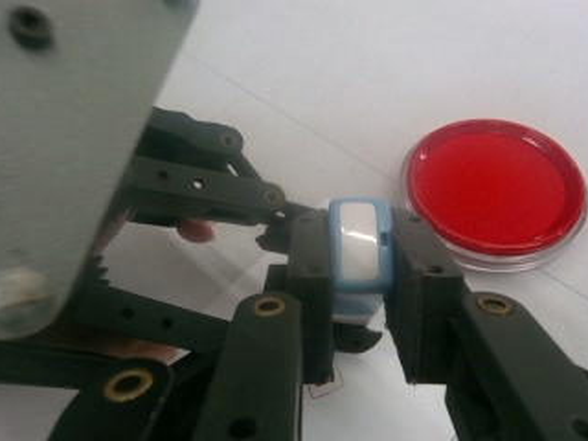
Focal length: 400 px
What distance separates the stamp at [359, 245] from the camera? 111 millimeters
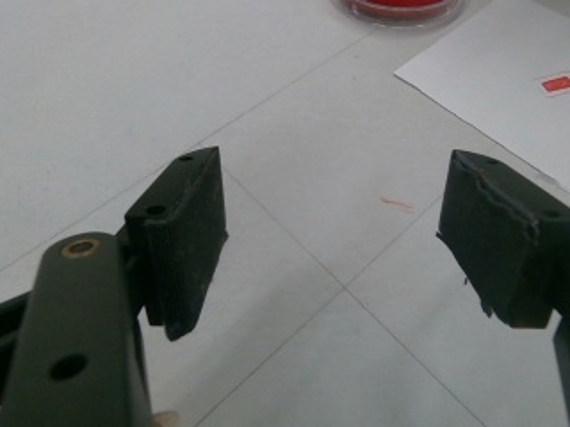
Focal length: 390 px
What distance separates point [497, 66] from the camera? 190 millimeters
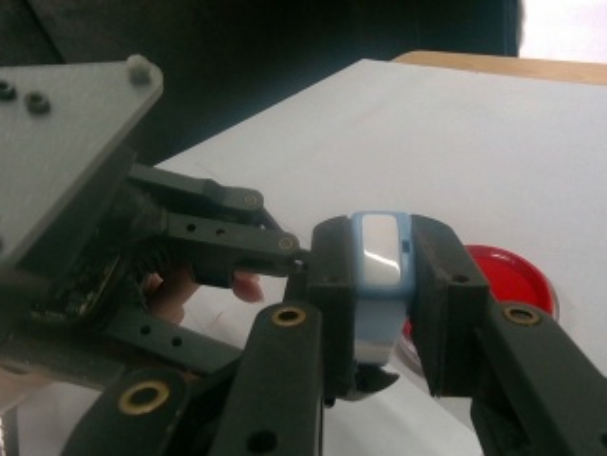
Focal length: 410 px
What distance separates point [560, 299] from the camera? 197 millimeters
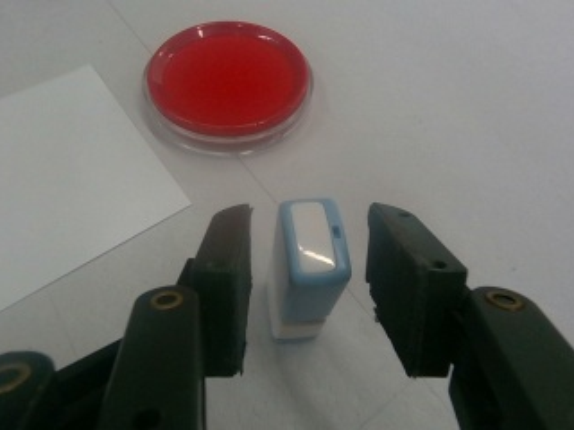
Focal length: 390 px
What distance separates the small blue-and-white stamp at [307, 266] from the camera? 88 millimeters
